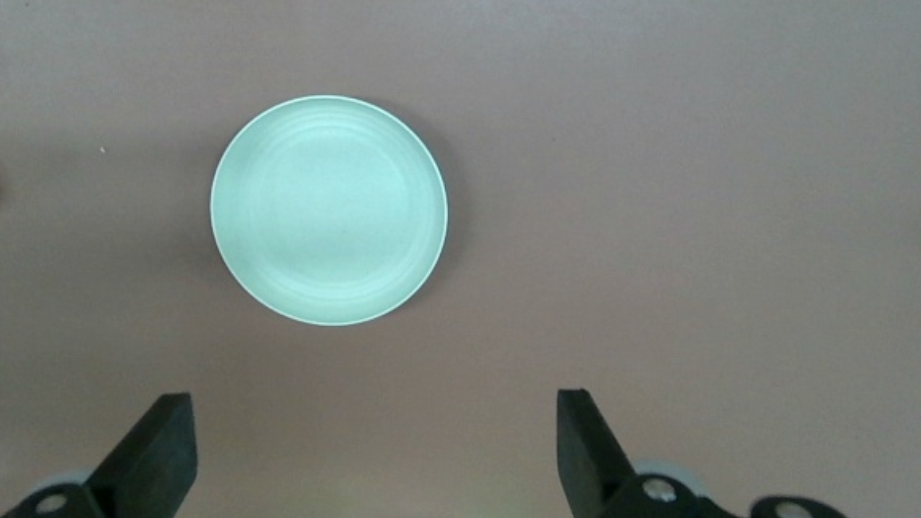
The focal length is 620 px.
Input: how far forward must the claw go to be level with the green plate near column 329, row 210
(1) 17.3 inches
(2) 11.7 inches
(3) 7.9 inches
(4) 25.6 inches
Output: (1)
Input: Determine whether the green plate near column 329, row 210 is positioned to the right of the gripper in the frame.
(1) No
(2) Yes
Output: (1)
